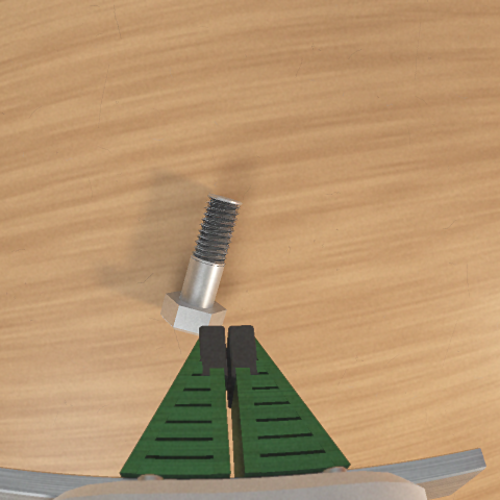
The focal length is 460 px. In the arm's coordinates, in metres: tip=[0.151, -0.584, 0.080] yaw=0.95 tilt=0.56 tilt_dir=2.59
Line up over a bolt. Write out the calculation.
Bolt: at (203, 271)
Where the gripper would land: (219, 279)
Offset right in the image: about -0.007 m
Offset up in the image: about 0.005 m
Image right, in the arm's axes = (cos(yaw), sin(yaw)) = (cos(0.95), sin(0.95)) = (0.582, 0.813)
Image up, in the arm's axes = (-sin(yaw), cos(yaw)) = (-0.813, 0.582)
Move = offset right * image right + offset up * image up = -0.007 * (0.582, 0.813) + 0.005 * (-0.813, 0.582) = (-0.008, -0.003) m
Goal = tip + move = (0.151, -0.584) + (-0.008, -0.003) = (0.143, -0.587) m
Length of the move = sqrt((-0.008)^2 + (-0.003)^2) = 0.009 m
Lined up already (within 0.02 m)? 0.009 < 0.02, so yes
